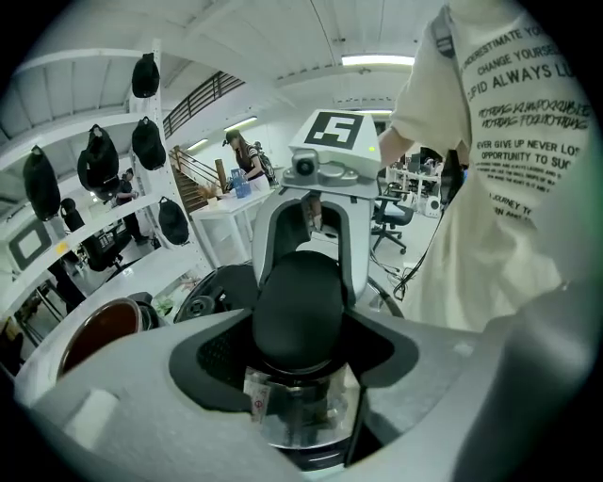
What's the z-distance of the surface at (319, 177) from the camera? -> About 5.3 inches.
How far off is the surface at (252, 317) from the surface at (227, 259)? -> About 75.2 inches apart.
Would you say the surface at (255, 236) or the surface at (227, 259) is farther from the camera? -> The surface at (227, 259) sits farther back.
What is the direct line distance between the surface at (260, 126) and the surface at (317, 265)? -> Looks like 191.3 inches.
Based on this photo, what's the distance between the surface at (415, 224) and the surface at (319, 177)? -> About 108.0 inches.
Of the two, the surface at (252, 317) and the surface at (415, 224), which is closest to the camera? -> It's the surface at (252, 317).
